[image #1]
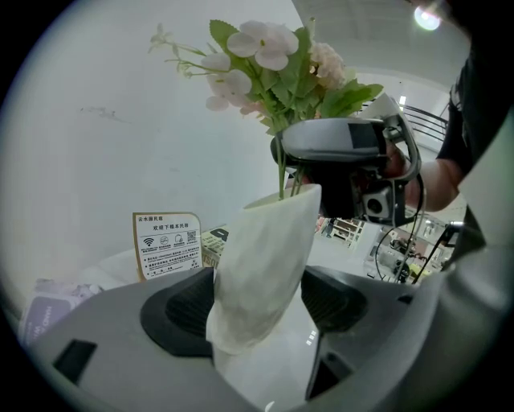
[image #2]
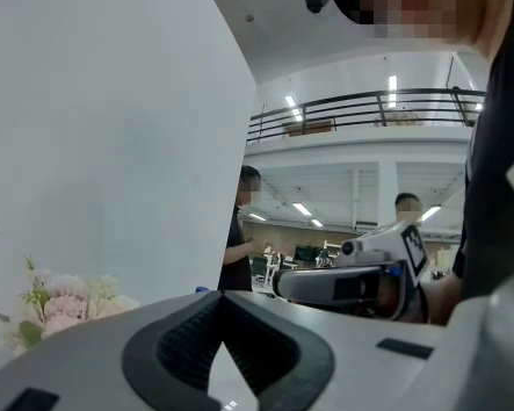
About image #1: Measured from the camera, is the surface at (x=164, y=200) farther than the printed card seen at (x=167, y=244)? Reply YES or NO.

YES

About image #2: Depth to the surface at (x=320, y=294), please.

From the lens, the surface at (x=320, y=294) is about 14.0 centimetres away.

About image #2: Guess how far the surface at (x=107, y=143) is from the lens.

The depth of the surface at (x=107, y=143) is 32.4 centimetres.

